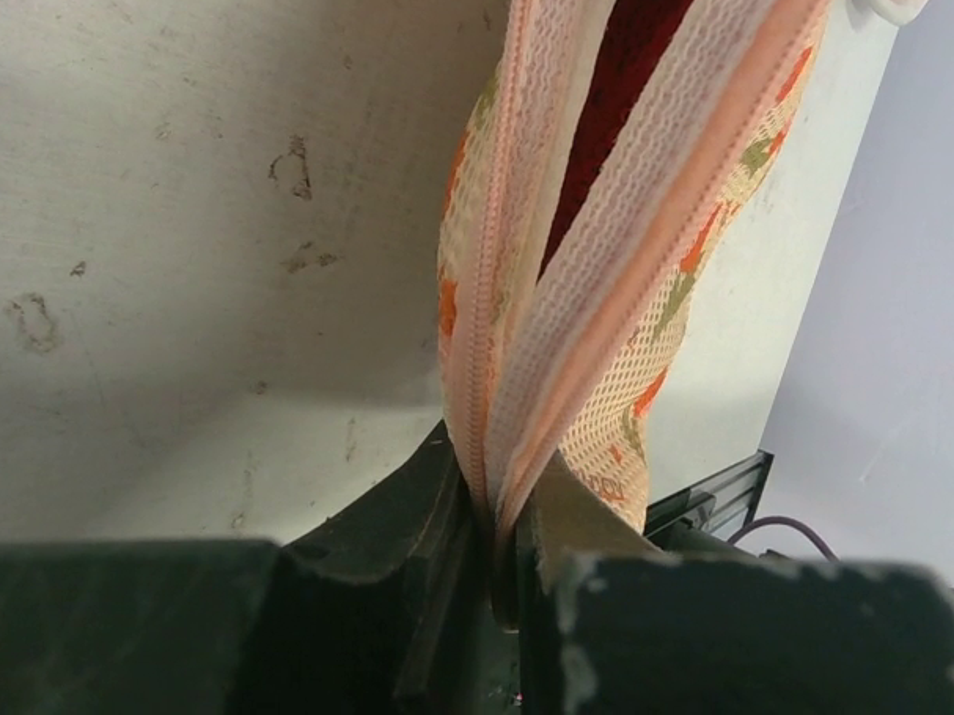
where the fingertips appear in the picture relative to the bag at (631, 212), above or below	below
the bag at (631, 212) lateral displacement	0.019 m to the right
